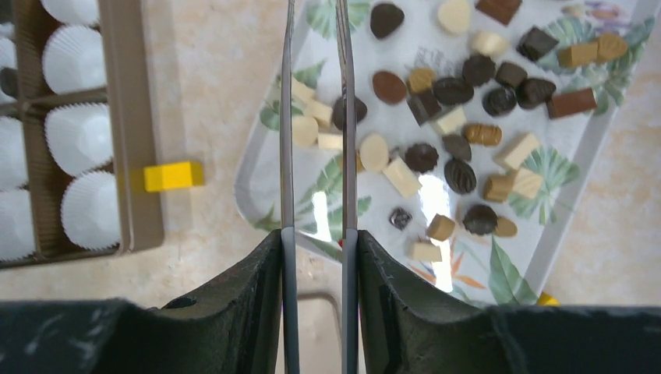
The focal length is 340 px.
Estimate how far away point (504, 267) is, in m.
0.321
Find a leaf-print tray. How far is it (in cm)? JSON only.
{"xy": [492, 270], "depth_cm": 32.2}
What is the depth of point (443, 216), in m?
0.310
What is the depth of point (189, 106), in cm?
36.0
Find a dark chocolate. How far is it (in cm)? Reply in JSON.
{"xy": [480, 218], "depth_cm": 30.0}
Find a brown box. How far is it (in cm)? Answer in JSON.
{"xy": [125, 93], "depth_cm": 32.7}
